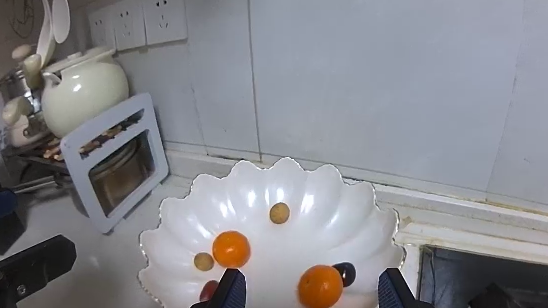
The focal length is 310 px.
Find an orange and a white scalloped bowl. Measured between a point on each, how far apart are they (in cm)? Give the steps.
Orange: pixel (319, 284), depth: about 28.7 cm
White scalloped bowl: pixel (336, 223), depth: about 39.9 cm
Gap across the image: about 5.3 cm
Depth gap = 39.9 - 28.7 = 11.2 cm
Distance = sqrt(gap across the image^2 + depth gap^2) = sqrt(5.3^2 + 11.2^2) = 12.4 cm
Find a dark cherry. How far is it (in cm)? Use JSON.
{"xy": [347, 270], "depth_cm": 32.0}
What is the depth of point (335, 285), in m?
0.288
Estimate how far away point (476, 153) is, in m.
0.356
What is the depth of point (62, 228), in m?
0.407
